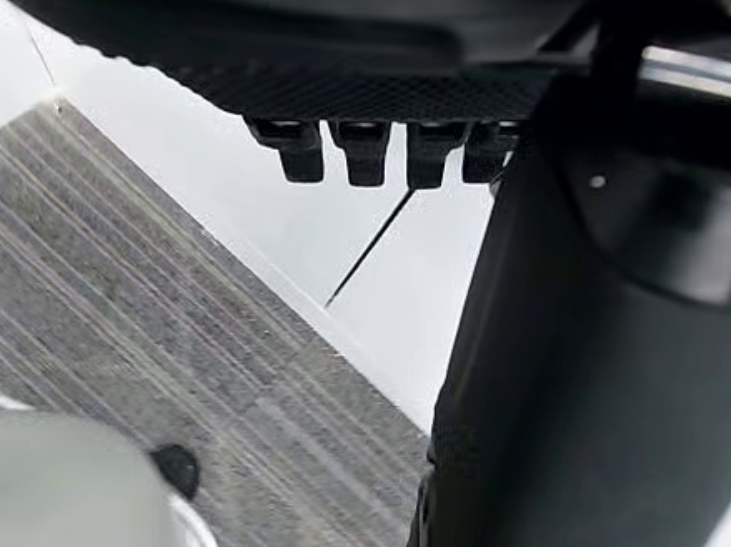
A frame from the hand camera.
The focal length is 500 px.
The camera is separated from pixel <19, 328> by 57.8 centimeters.
The estimated distance from pixel <230, 366> to pixel <35, 328> is 21.6 centimeters.
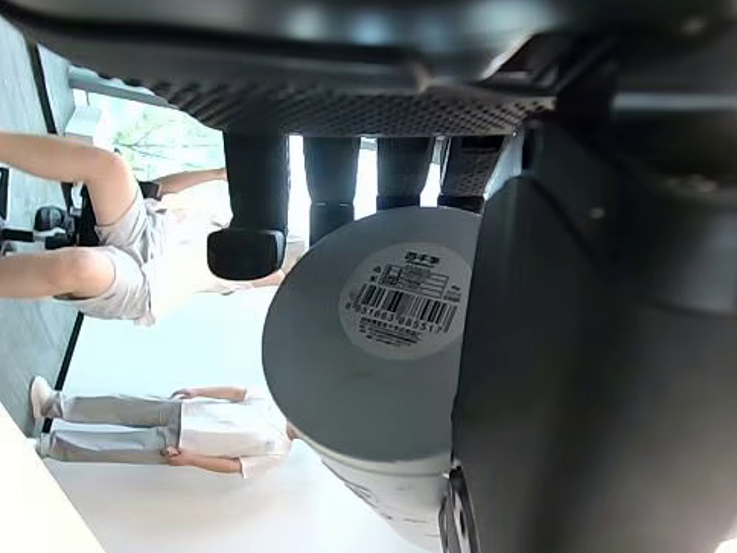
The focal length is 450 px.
The camera is separated from pixel <375, 296> by 10.3 centimeters.
The estimated distance from pixel <320, 124> to pixel <398, 125> is 1.4 centimeters.
